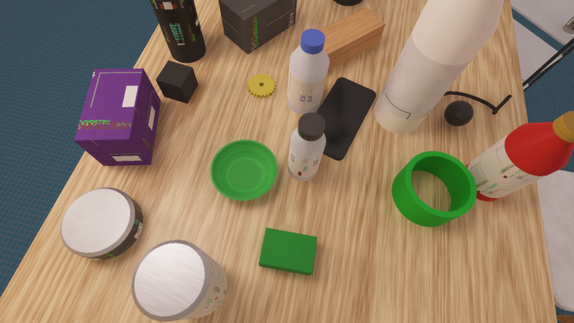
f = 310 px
Query: So which is further, the box at (288, 251) or the block at (352, 36)?
Result: block
Query: Tell me how far into the scene the bowl at (243, 170) sits, measured from the camera. In centimeters, please. No need to be exact.
Result: 43
Query: what depth is the can at (101, 223) at
In centimeters, please. No need to be exact.
Result: 36
Query: Estimate the distance that separates the can at (101, 223) and the block at (352, 36). In centimeters, please. No need to be exact.
Result: 45
Query: What's the camera's distance to the spot at pixel (432, 111) (centimeters)? No need to be exact.
Result: 50
Query: Is the spot at pixel (20, 29) or is the spot at pixel (177, 250) the farther one from the camera?
Result: spot at pixel (20, 29)
Query: So how far away from us is the spot at pixel (410, 59) in this picture (centimeters)? No need to be exact.
Result: 36
Query: Say the depth of the spot at pixel (159, 113). In centimeters, please. No need to be exact.
Result: 47
